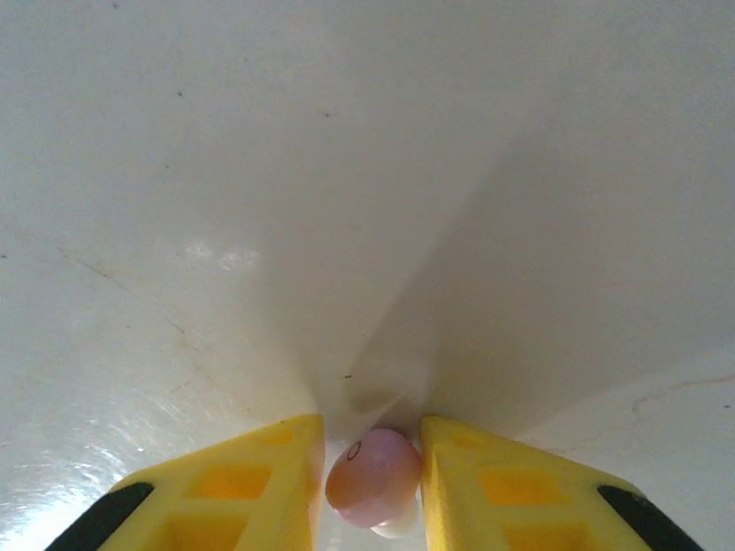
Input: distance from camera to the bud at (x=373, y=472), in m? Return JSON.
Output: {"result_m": 0.085}
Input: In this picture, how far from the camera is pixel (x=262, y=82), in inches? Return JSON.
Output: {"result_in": 2.4}
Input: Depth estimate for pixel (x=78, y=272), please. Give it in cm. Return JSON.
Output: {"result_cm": 8.2}
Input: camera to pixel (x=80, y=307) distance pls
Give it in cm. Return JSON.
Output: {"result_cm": 8.6}
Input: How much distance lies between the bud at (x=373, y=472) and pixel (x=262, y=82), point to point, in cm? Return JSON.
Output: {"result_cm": 7.0}
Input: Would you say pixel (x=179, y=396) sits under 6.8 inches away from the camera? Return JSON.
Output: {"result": true}
